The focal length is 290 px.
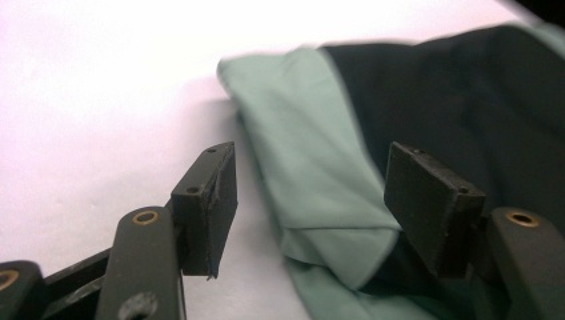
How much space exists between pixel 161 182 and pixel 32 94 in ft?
0.27

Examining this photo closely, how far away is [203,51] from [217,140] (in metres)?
0.08

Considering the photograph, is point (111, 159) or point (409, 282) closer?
point (409, 282)

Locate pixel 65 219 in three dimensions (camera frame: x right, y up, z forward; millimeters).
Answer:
(-86, -24, 115)

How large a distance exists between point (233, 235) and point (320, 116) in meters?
0.06

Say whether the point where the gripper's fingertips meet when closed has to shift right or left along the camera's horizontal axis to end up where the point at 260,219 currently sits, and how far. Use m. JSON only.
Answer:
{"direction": "left", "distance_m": 0.020}

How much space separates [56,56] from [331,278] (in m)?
0.18

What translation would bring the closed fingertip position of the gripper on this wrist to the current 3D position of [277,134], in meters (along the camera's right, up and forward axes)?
(-0.012, 0.016, -0.002)

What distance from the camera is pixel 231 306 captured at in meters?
0.11

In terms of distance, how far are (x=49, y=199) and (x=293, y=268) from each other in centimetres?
10.5

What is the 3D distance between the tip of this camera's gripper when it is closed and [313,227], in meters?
0.02

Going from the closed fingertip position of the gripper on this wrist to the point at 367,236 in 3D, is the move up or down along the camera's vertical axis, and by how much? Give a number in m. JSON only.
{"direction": "down", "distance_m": 0.020}

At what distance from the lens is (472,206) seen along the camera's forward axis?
68mm

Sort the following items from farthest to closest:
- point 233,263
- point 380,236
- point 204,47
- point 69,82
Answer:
point 204,47 > point 69,82 > point 233,263 > point 380,236

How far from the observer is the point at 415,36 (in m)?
0.28

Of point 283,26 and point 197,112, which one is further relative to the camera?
point 283,26

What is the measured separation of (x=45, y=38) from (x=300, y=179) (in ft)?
0.57

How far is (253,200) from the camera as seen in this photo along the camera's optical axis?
0.460 ft

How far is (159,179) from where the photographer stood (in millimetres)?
134

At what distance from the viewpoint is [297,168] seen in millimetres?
104

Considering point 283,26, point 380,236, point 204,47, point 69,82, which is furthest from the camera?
point 283,26

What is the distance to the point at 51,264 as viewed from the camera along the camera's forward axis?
0.10m

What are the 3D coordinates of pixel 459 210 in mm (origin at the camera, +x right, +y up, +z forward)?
(42, -12, 68)

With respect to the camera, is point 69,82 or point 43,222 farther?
point 69,82

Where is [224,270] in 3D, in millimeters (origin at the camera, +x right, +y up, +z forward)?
(-23, -46, 119)

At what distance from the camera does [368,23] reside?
10.86 inches

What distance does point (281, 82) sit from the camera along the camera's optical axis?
12.8cm
